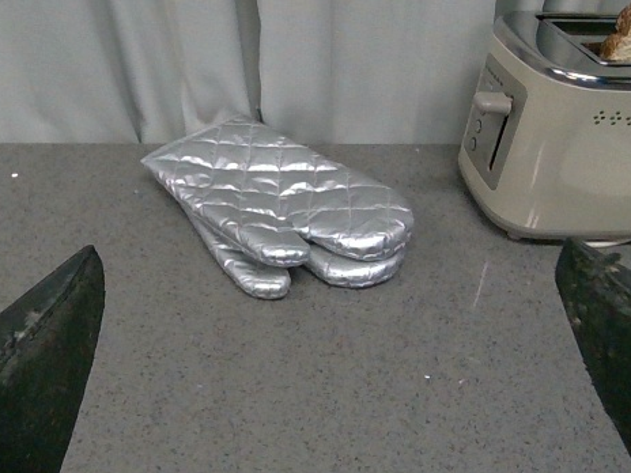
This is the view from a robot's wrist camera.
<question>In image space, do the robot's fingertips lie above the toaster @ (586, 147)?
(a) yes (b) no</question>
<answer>b</answer>
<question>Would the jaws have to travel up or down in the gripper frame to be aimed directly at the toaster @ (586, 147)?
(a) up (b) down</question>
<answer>b</answer>
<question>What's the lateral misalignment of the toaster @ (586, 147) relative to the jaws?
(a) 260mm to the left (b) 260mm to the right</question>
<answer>b</answer>
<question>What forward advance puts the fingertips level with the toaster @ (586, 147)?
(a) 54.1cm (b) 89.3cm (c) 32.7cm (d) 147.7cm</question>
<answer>c</answer>
